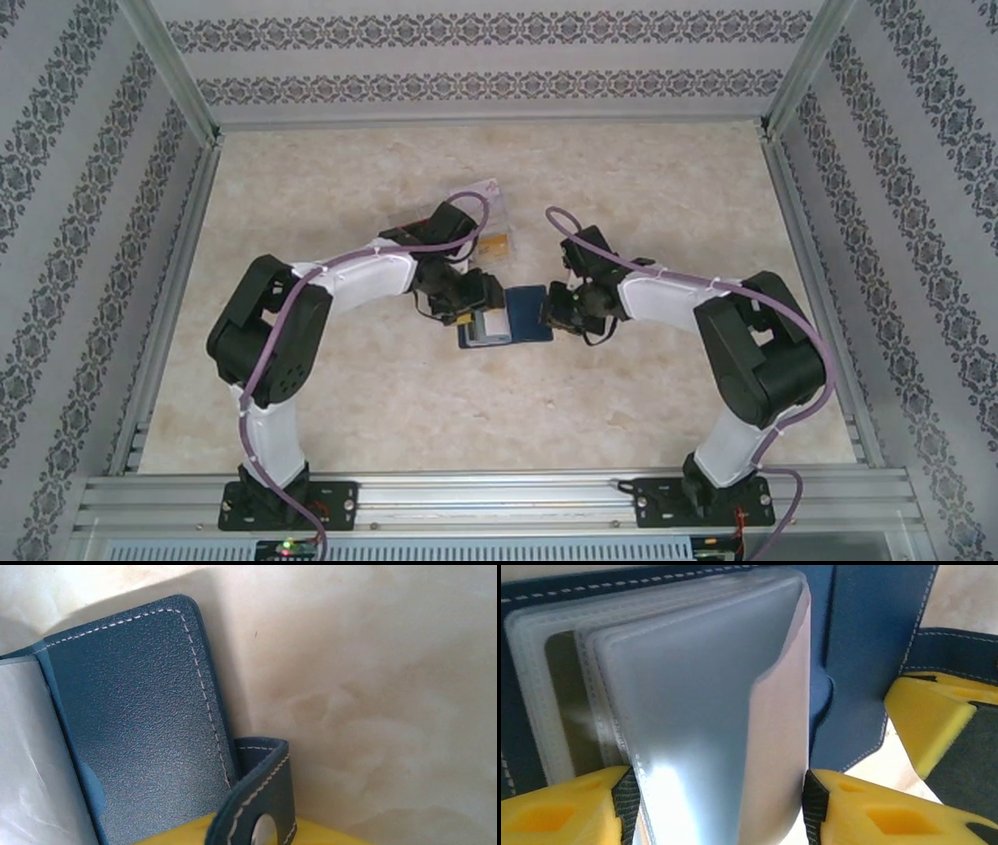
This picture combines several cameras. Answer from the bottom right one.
> In the eye-in-hand camera, how far vertically is the blue cover near (868, 644) from the gripper's approach line?
0.016 meters up.
> Lateral offset, tool tip to the dark card near (563, 698)?
0.035 meters to the left.
> State the lateral offset of the blue cover near (868, 644) with respect to the gripper tips.
0.057 meters to the right.
> Up or down in my own frame, to aim at the dark card near (563, 698)?
Up.
> if the hand moves 0.02 meters straight ahead, does it still fall short of the blue cover near (868, 644)
Write 1 for yes and 0 for no.
1
